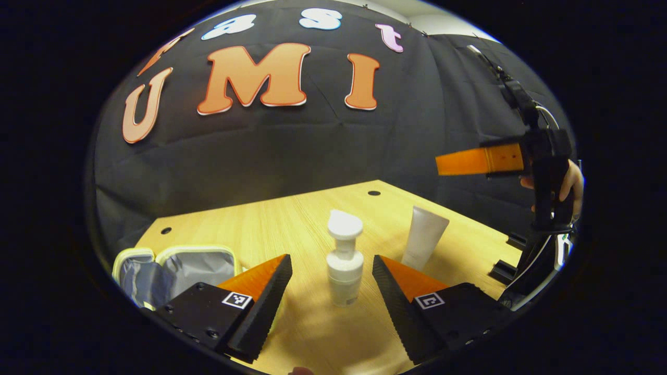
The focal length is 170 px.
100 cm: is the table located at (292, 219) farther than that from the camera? no
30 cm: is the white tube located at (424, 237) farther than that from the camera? no
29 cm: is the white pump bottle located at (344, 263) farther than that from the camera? no
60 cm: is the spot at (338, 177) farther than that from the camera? yes
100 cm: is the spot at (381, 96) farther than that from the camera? no
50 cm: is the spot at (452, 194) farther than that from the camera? yes
